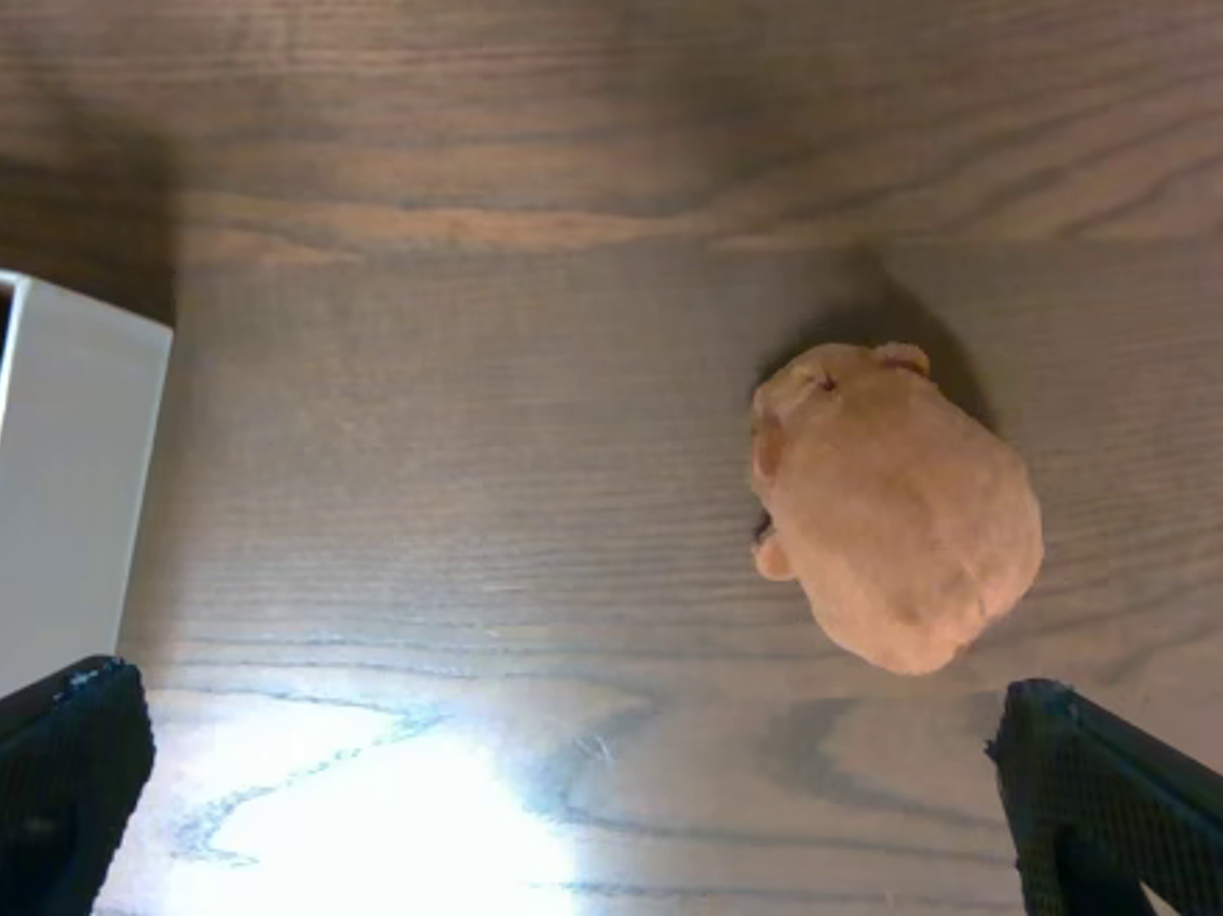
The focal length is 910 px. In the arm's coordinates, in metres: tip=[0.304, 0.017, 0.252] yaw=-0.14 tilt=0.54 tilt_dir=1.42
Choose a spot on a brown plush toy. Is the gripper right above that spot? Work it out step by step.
Brown plush toy: pixel (892, 487)
Spot straight below the gripper: (562, 573)
Offset right in the picture ≈ 0.103 m
Offset up in the picture ≈ 0.032 m
Picture right, in the arm's axes = (cos(yaw), sin(yaw)) = (cos(-0.14), sin(-0.14)) = (0.990, -0.140)
Picture up, in the arm's axes = (-sin(yaw), cos(yaw)) = (0.140, 0.990)
Move = offset right · picture right + offset up · picture up = 0.103 · (0.990, -0.140) + 0.032 · (0.140, 0.990) = (0.106, 0.017) m
Target = tip + move = (0.304, 0.017) + (0.106, 0.017) = (0.410, 0.034) m
Length of the move = √(0.106² + 0.017²) = 0.107 m
Lined up (within 0.02 m)? 0.107 ≥ 0.02, so no
